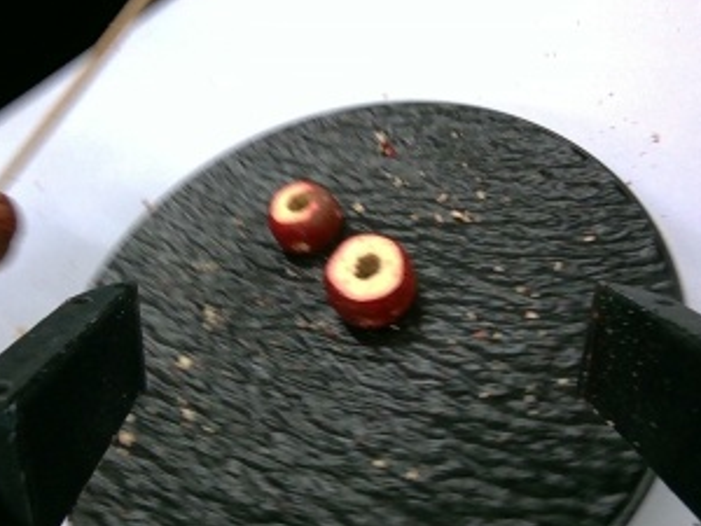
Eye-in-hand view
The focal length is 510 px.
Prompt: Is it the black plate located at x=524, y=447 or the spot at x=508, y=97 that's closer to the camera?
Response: It looks like the black plate located at x=524, y=447 is nearer.

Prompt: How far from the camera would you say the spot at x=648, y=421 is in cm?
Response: Estimated at 8.2 centimetres.

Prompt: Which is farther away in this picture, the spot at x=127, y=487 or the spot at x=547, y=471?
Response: Probably the spot at x=127, y=487.

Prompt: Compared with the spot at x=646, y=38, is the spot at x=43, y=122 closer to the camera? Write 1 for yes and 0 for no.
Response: 0

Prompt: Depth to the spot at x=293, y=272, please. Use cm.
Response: Depth: 20.3 centimetres.

